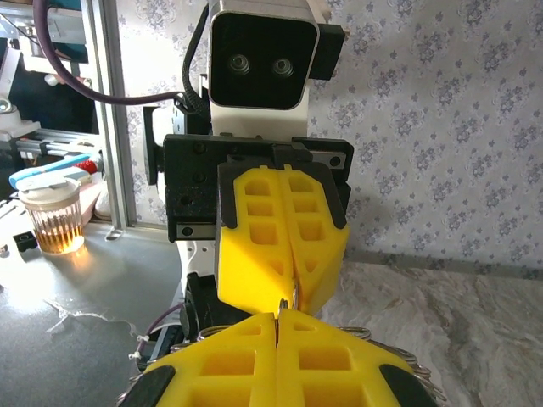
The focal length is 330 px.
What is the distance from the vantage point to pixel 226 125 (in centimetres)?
18.0

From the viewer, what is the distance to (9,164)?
3.383 feet

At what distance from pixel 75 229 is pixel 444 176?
73.3 centimetres

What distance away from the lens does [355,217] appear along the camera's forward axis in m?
0.720

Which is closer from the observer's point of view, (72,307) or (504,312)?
(72,307)

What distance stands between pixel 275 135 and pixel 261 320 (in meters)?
0.123

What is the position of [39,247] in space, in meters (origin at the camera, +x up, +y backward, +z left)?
(-0.083, -0.626, 0.445)

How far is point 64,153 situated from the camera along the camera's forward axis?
98.7 centimetres

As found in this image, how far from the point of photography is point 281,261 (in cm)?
11.4

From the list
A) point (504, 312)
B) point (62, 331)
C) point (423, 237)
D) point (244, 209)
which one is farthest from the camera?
point (423, 237)

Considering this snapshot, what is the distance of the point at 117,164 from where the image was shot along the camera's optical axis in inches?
25.78

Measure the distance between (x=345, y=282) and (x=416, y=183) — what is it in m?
0.250

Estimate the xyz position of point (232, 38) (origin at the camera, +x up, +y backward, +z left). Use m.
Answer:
(0.066, -0.131, 0.016)

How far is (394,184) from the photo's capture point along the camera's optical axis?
0.680 meters

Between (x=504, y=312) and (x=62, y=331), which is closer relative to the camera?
(x=62, y=331)

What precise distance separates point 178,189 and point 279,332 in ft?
0.357

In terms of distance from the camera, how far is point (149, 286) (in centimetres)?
57.6

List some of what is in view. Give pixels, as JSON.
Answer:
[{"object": "ribbed clear cup", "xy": [51, 222]}]
